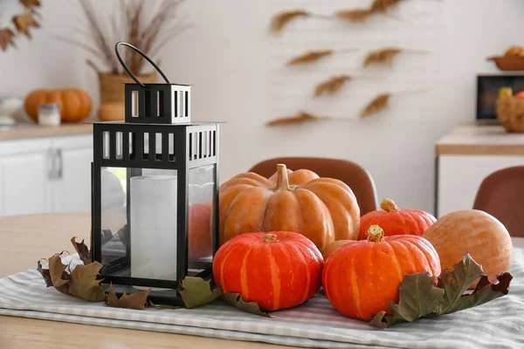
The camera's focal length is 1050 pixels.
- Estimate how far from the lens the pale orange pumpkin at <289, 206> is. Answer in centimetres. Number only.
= 157
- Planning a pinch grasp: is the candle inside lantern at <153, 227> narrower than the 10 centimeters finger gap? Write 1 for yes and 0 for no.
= 1
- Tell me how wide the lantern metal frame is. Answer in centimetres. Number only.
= 17
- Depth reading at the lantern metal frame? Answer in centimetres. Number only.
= 146
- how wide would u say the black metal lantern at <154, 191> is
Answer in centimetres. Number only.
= 17
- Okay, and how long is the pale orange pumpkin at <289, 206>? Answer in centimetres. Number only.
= 21
